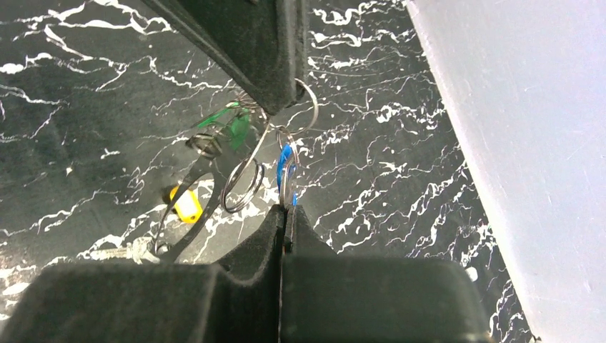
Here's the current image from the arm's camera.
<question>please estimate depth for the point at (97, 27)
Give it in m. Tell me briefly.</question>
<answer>About 0.303 meters.</answer>
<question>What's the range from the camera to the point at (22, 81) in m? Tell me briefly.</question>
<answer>Maybe 0.265 meters.</answer>
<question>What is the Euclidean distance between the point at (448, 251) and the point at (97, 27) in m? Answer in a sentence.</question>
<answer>It comes to 0.582 meters.</answer>
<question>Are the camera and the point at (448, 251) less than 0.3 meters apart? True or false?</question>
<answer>False.</answer>
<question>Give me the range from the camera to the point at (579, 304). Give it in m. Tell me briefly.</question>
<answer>0.569 meters or so.</answer>
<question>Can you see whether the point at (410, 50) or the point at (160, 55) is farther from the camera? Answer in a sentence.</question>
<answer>The point at (410, 50) is farther.</answer>
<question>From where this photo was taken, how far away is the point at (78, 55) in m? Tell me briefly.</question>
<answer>Estimated at 0.290 meters.</answer>
